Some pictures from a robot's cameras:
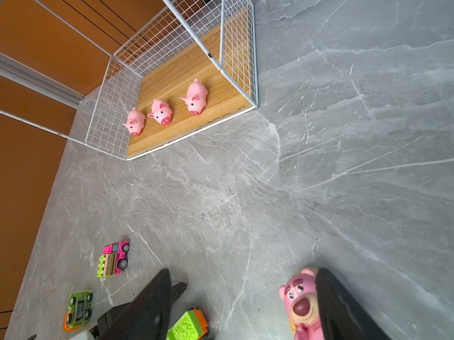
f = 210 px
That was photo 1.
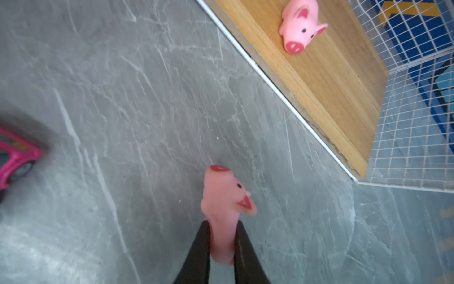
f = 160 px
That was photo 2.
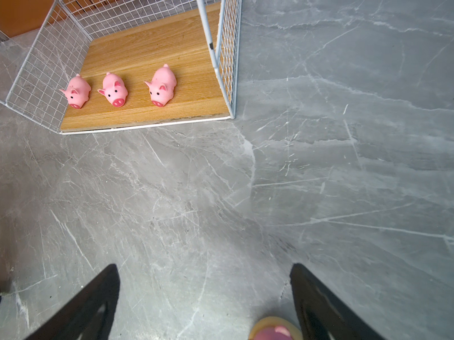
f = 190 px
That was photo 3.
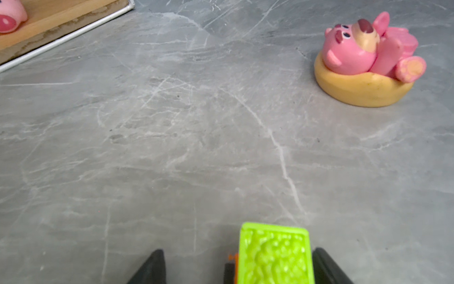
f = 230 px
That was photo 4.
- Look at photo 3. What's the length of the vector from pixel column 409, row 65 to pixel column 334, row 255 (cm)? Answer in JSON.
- {"answer_cm": 19.4}
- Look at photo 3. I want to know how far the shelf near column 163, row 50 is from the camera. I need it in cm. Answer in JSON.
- {"answer_cm": 28.5}
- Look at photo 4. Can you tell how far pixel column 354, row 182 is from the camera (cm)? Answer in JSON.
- {"answer_cm": 11.9}
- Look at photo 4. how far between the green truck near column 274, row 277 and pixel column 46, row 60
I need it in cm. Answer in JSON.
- {"answer_cm": 22.9}
